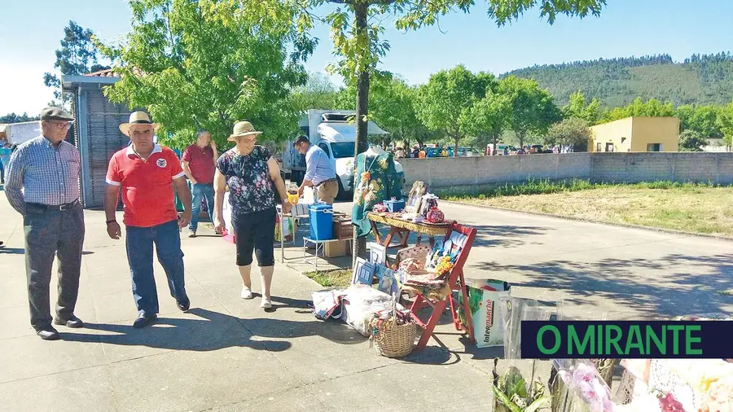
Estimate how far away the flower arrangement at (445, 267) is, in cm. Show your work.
Endpoints: (434, 273), (452, 259)
Actual size ≈ 19.2 cm
Apparent size = √((452 − 434)² + (273 − 259)²) = 23 px
Focal length ≈ 570 px
Depth = focal length × actual size / apparent size = 570 × 19.2 / 23 = 475.8 cm
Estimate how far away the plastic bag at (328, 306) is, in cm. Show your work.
Endpoints: (311, 295), (346, 295)
Actual size ≈ 34.4 cm
Apparent size = 346 − 311 = 35 px
Depth = focal length × actual size / apparent size = 570 × 34.4 / 35 = 560.2 cm
